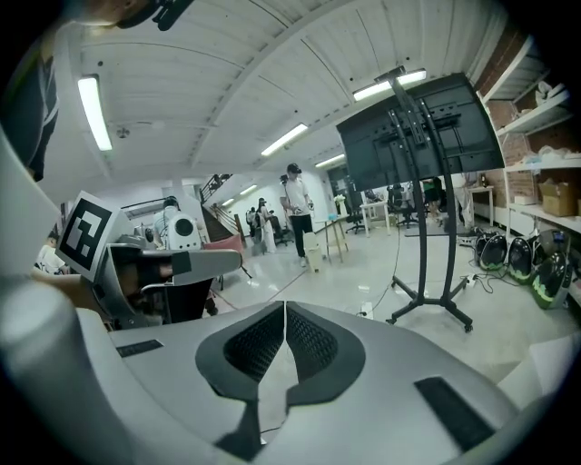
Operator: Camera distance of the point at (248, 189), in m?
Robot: Depth: 5.09 metres.
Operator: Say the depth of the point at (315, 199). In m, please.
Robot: Looks like 5.14 metres.
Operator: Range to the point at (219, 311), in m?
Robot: Around 1.54 metres.
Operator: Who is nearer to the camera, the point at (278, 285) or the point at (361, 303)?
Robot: The closer one is the point at (361, 303).
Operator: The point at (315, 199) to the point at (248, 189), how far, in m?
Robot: Estimated: 2.61 metres.
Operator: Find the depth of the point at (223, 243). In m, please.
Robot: Somewhere near 2.09 metres.
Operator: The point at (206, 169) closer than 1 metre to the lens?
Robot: no
